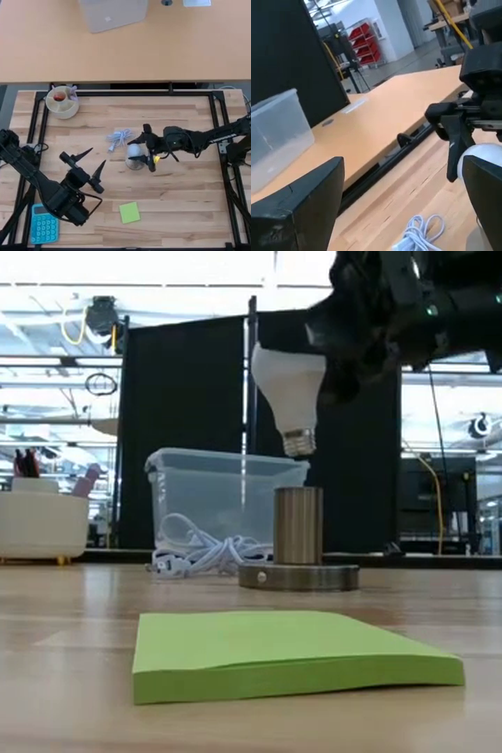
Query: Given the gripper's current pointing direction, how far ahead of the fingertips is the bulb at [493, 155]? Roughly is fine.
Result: 104 mm.
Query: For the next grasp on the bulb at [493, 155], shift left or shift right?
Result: Right.
